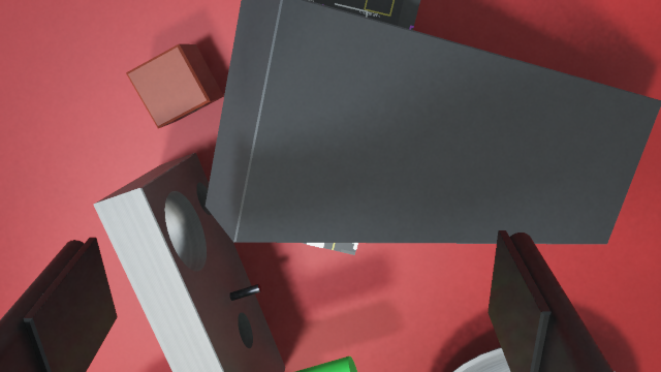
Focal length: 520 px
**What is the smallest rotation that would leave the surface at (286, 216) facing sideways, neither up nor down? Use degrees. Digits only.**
58

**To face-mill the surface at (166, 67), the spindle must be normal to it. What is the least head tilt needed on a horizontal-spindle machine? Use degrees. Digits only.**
90

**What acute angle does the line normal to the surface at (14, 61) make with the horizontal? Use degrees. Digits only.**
90

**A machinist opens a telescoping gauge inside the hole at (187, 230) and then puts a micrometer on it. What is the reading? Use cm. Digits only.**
3.9

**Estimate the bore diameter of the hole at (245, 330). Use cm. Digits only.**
1.9

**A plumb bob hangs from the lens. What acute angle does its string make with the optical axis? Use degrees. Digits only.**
15

